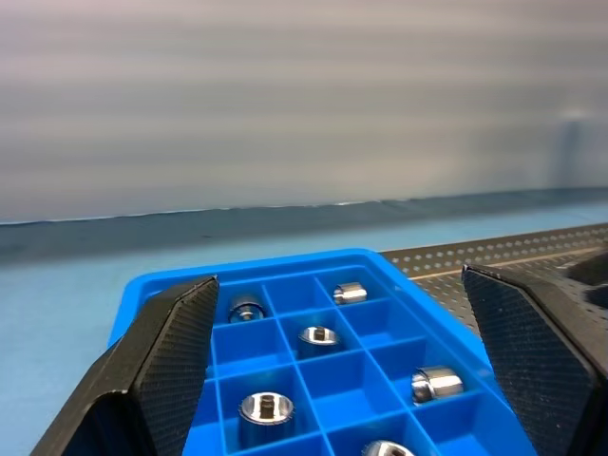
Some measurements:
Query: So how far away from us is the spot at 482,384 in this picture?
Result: 22.1 cm
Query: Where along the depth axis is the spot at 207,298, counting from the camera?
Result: 9.6 cm
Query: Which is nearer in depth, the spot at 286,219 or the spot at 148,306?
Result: The spot at 148,306
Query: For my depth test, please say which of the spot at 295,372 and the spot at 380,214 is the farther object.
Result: The spot at 380,214
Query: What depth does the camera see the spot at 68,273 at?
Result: 41.9 cm
